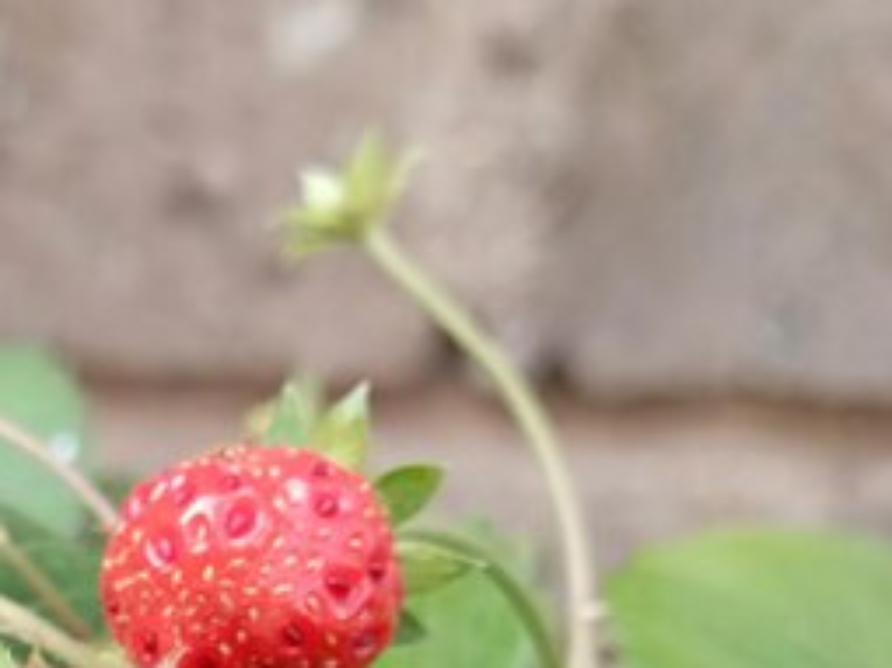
So how far away from us is the ripe red strawberry at <253, 575> in this picture? (Unit: cm) No need to be exact. 19 centimetres
Give me the range from the camera to the plant stalk at <533, 438>. (Unit: cm) No need to be exact. 25 centimetres
distance from camera to the surface at <176, 603>? (Unit: cm) No need to be exact. 19 centimetres
distance from the plant stalk at <533, 438> to the ripe red strawberry at <253, 575>? (Unit: cm) No need to be exact. 6 centimetres
Is the surface at <358, 589> less than 30 centimetres out from the lens? Answer yes or no. Yes
